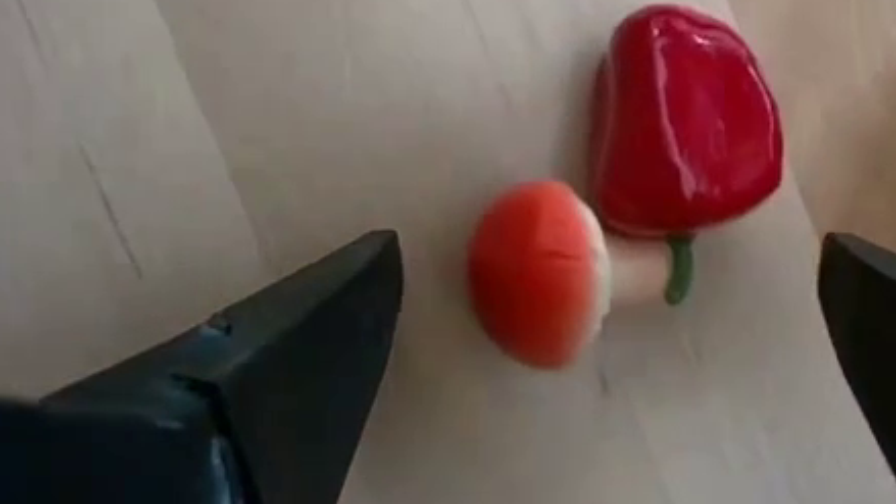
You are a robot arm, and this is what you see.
Q: What's the planar correction from the current tool axis to the small red pepper located at (686, 123) (millimetres)? Reply in plain English.
A: Adjust 11 mm right and 25 mm up.
Q: How far is the small red pepper located at (686, 123) from where the picture was taken (millimetres)? Reply in plain English.
A: Close to 100 mm.
Q: Need the left-right offset of the red-capped mushroom located at (545, 274) wrt the fingertips. Report lengths in millimetres. Reply in plain English.
A: For the red-capped mushroom located at (545, 274): 11 mm left.
Q: What's the distance from my viewpoint to the red-capped mushroom located at (545, 274) (millimetres)? Reply in plain English.
A: I'd say 95 mm.
